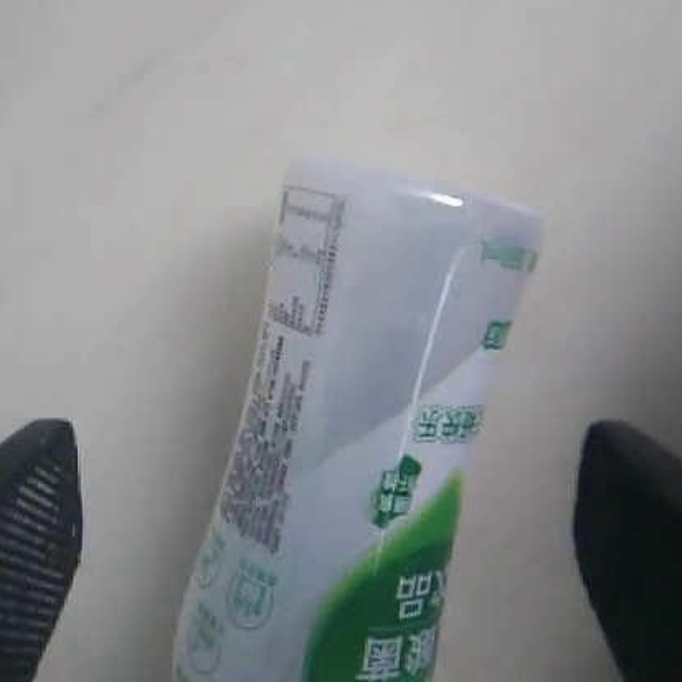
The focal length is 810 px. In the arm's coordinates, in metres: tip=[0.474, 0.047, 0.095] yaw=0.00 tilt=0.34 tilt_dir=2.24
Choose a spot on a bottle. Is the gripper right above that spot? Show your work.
Bottle: pixel (362, 387)
Where the gripper would land: (381, 391)
Gap right in the image ~ -0.004 m
Gap up in the image ~ 0.000 m
Image right, in the arm's axes = (cos(yaw), sin(yaw)) = (cos(0.00), sin(0.00)) = (1.000, 0.000)
Image up, in the arm's axes = (-sin(yaw), cos(yaw)) = (0.000, 1.000)
Move = gap right * image right + gap up * image up = -0.004 * (1.000, 0.000) + 0.000 * (0.000, 1.000) = (-0.004, 0.000) m
New position = tip + move = (0.474, 0.047) + (-0.004, 0.000) = (0.470, 0.047) m
Distance to move = sqrt((-0.004)**2 + 0.000**2) = 0.004 m
Lined up (within 0.02 m)? 0.004 < 0.02, so yes
